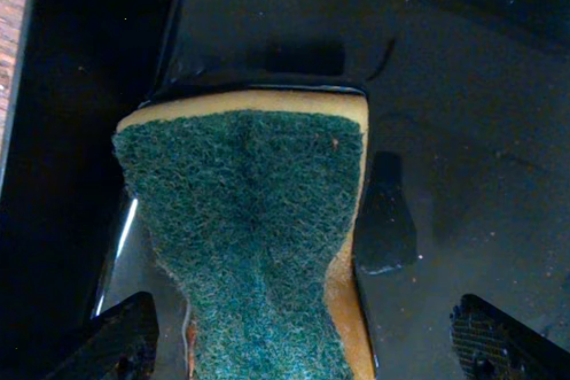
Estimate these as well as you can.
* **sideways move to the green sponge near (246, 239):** 0.013 m to the left
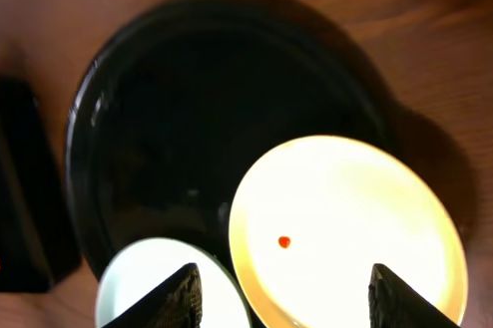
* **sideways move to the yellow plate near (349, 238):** 0.053 m to the right
